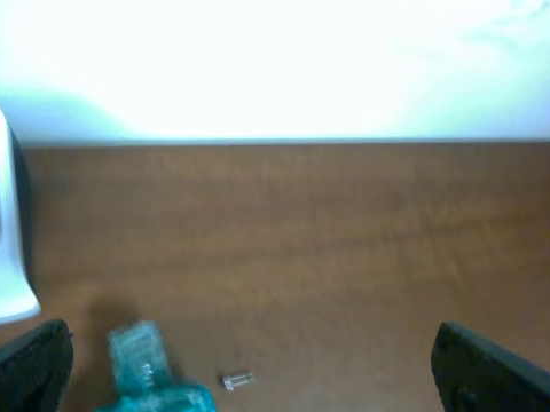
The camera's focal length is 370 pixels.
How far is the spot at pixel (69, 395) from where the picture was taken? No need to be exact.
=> ~22cm
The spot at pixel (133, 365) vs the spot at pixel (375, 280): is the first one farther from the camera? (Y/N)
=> N
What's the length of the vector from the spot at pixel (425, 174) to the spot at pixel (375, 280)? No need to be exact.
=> ~15cm
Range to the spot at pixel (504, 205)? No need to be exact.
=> ~43cm
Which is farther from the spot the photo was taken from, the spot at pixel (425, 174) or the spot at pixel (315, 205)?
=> the spot at pixel (425, 174)
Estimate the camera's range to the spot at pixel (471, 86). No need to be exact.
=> ~37cm
